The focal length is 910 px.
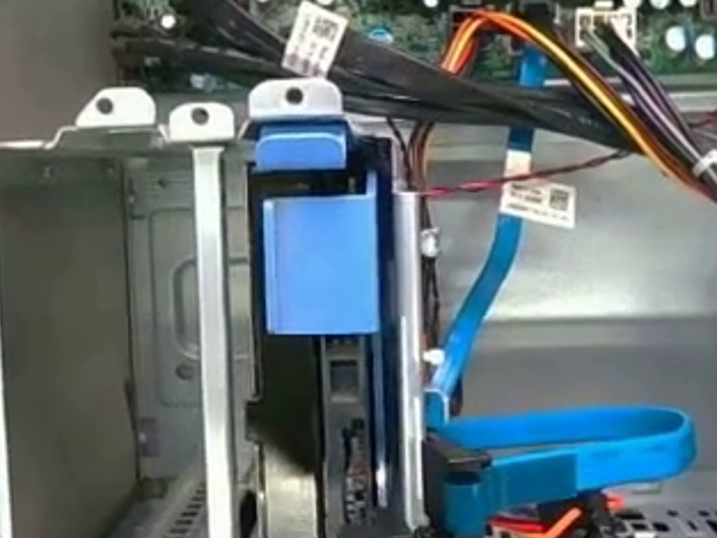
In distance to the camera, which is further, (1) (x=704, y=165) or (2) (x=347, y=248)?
(1) (x=704, y=165)

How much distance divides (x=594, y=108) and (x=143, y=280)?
169mm

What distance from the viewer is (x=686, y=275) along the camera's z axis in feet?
1.070

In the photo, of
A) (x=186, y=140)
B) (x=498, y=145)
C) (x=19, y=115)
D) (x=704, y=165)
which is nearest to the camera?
(x=186, y=140)

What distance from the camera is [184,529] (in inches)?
10.73

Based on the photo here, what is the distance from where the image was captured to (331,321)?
0.174 m

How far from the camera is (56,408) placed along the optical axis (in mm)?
247

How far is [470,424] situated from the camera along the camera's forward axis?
0.762 ft

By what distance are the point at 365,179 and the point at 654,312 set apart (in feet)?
0.601

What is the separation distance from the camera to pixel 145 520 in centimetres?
29.1

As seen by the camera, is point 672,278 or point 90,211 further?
point 672,278

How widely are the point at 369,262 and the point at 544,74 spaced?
12.4 centimetres

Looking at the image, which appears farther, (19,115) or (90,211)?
(90,211)

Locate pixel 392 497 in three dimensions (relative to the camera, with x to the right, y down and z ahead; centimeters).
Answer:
(0.7, 4.6, 18.5)

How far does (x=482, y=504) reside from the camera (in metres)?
0.160

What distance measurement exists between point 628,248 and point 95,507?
0.653 ft

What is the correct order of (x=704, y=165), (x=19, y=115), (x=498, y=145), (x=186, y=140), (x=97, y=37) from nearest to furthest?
1. (x=186, y=140)
2. (x=19, y=115)
3. (x=704, y=165)
4. (x=97, y=37)
5. (x=498, y=145)

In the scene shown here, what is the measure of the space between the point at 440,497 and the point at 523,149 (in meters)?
0.132

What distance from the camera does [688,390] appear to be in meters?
0.330

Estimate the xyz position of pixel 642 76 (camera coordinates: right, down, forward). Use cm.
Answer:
(8.0, -5.5, 25.5)

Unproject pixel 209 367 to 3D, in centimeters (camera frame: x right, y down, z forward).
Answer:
(-2.9, 1.9, 17.9)

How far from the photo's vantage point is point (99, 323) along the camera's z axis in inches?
11.55

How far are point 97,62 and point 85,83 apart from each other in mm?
16
